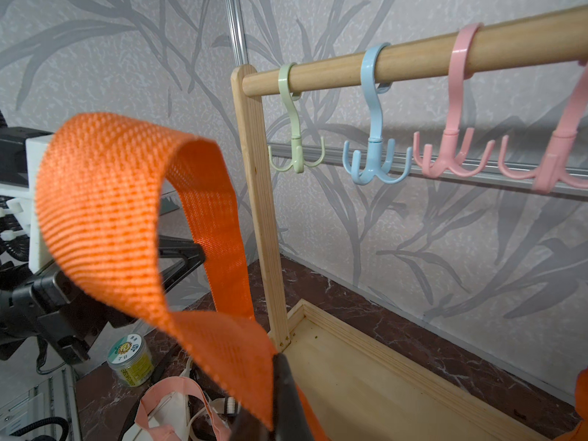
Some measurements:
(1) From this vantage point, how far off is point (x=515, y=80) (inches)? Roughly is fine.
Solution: 17 in
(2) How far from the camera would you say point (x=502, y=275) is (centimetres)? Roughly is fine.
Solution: 54 cm
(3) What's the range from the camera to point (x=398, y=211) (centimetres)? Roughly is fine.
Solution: 63 cm
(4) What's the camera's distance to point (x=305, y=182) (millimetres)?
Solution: 805 mm
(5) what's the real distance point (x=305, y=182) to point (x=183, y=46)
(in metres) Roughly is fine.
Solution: 0.49 m
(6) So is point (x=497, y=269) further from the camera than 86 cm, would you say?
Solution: no
